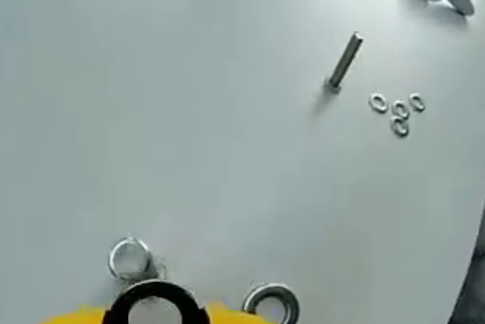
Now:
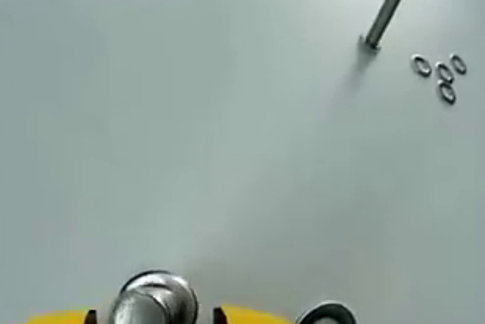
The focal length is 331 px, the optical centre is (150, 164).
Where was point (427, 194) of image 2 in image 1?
[371, 210]
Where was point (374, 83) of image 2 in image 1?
[333, 118]
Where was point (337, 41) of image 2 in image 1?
[307, 80]
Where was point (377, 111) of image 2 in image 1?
[333, 140]
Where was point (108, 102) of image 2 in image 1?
[115, 116]
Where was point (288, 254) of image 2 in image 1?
[244, 243]
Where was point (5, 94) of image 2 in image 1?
[31, 100]
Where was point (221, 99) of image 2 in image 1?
[203, 121]
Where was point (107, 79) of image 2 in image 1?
[115, 97]
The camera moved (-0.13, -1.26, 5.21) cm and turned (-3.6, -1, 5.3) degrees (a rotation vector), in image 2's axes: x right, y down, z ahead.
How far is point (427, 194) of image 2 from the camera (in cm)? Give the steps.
In image 1: (371, 210)
Lens distortion: too large to triangulate
Depth by eye ≈ 14.7 cm
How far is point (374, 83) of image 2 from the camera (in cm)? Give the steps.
In image 1: (333, 118)
Lens distortion: too large to triangulate
Depth by eye ≈ 17.8 cm
